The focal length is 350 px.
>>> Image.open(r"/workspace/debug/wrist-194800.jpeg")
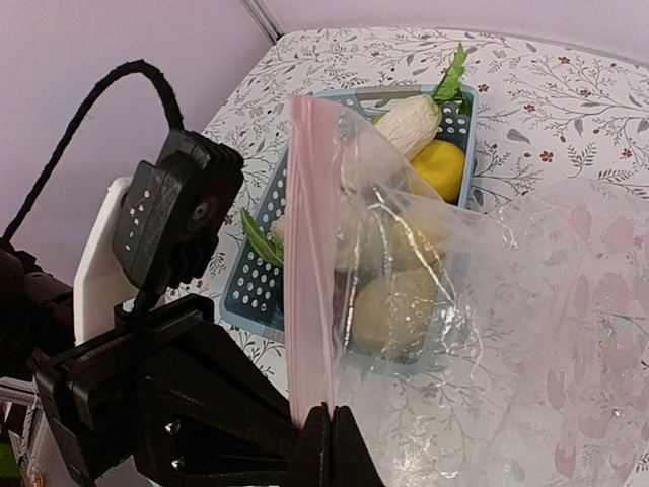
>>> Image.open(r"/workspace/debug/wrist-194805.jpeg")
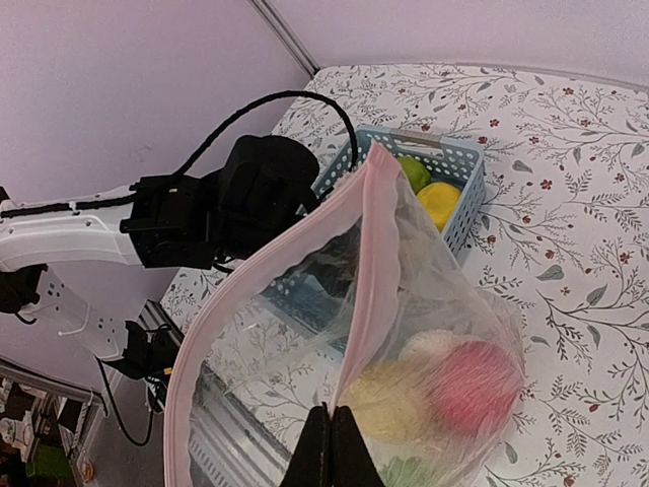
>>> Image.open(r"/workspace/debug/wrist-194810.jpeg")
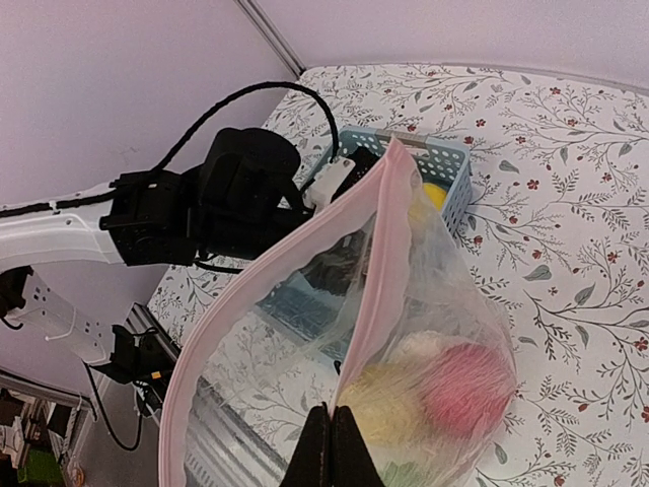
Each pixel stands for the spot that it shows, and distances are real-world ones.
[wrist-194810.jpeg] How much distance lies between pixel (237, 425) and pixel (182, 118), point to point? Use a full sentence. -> Measured in 3D, the distance from pixel (237, 425) to pixel (182, 118) is 62.5 centimetres.
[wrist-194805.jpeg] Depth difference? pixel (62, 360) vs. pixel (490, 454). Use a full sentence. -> Behind pixel (490, 454), at a greater camera distance, sits pixel (62, 360), by 31.3 centimetres.
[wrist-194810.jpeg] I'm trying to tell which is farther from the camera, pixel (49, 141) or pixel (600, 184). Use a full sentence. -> Comparing pixel (600, 184) and pixel (49, 141), the more distant object is pixel (49, 141).
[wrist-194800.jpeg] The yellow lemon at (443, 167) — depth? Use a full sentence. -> In camera coordinates, the yellow lemon at (443, 167) has a depth of 32.2 centimetres.
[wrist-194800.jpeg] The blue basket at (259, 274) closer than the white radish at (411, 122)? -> No.
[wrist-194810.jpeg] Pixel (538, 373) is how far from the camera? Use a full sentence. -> Pixel (538, 373) is at a depth of 29.9 centimetres.
